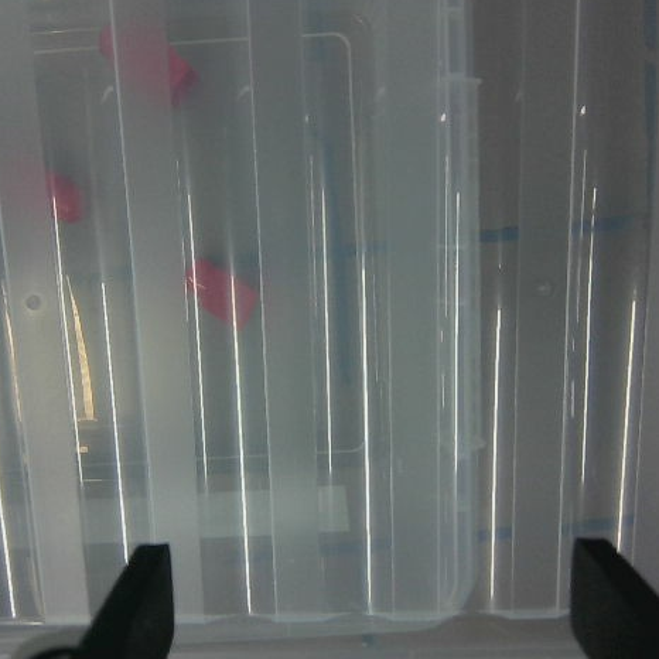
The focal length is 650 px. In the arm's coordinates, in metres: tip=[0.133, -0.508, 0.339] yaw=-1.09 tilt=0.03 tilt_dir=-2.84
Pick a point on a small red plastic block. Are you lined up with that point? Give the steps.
Small red plastic block: at (208, 280)
Going straight down, the gripper lands at: (346, 396)
Gap right in the image ≈ -0.066 m
Gap up in the image ≈ 0.059 m
Image right, in the arm's axes = (cos(yaw), sin(yaw)) = (cos(-1.09), sin(-1.09)) = (0.462, -0.887)
Image up, in the arm's axes = (-sin(yaw), cos(yaw)) = (0.887, 0.462)
Move = gap right × image right + gap up × image up = -0.066 × (0.462, -0.887) + 0.059 × (0.887, 0.462) = (0.022, 0.086) m
Target = tip + move = (0.133, -0.508) + (0.022, 0.086) = (0.155, -0.422) m
Length of the move = √(0.022² + 0.086²) = 0.089 m
Lined up (within 0.02 m)? 0.089 ≥ 0.02, so no
